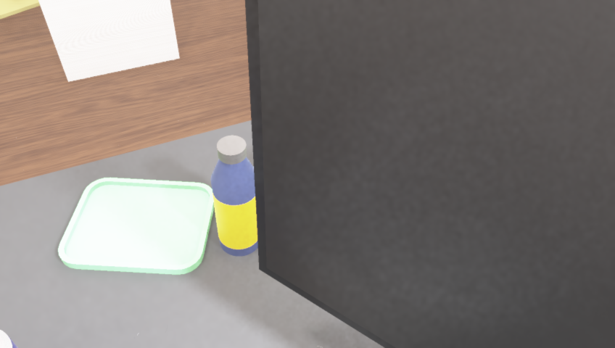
Which one is deeper in the image, the bottle at [234, 197] or the tray at [139, 226]? Tell me briefly.
Answer:
Farther: the tray
Tell me: the spot at pixel [561, 32] or the spot at pixel [405, 175], which is nearer the camera? Answer in a sentence.
Answer:
It looks like the spot at pixel [561, 32] is nearer.
Which is farther from the spot the photo was taken from, the spot at pixel [266, 268] or the spot at pixel [97, 251]? Answer in a sentence.
Answer:
I'd go with the spot at pixel [97, 251].
How far back is the spot at pixel [138, 105] relative to the spot at pixel [331, 32], as seen by the camera (cm)? Tell me briefly.
Answer:
154.8 cm farther.
